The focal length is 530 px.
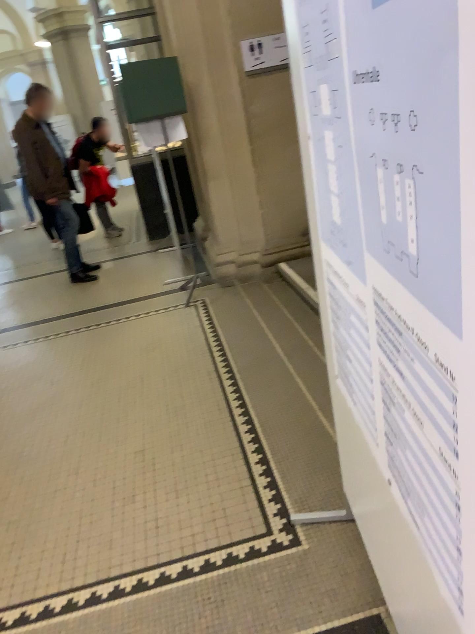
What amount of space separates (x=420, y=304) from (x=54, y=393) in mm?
2954

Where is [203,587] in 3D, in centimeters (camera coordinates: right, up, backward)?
(-12, -90, -174)

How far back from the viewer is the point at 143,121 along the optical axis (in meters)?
4.00

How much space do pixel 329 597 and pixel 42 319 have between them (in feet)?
11.8

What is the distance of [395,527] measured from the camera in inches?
42.5

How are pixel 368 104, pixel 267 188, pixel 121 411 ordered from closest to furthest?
pixel 368 104 < pixel 121 411 < pixel 267 188

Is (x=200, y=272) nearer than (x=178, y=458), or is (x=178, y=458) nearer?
(x=178, y=458)

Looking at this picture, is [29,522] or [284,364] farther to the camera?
[284,364]

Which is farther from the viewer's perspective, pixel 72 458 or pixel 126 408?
pixel 126 408

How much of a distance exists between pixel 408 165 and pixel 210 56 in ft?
12.6

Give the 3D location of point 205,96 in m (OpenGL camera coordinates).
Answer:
(-0.26, 1.72, -4.17)

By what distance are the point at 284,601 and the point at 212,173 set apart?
350 centimetres

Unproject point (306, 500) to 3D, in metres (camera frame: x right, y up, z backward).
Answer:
(0.26, -0.70, -2.00)

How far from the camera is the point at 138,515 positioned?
2.11m

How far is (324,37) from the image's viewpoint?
2.99 ft

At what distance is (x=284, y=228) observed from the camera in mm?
4371

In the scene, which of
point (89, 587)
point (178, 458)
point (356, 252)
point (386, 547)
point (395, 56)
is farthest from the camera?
point (178, 458)

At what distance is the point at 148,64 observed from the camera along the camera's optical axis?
3883 millimetres

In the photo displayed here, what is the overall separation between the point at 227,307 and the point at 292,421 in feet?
5.49

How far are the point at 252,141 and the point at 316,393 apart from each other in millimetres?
2287

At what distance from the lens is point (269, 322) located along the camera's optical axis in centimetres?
367

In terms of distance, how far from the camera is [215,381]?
9.88ft

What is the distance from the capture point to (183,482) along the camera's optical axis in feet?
7.36
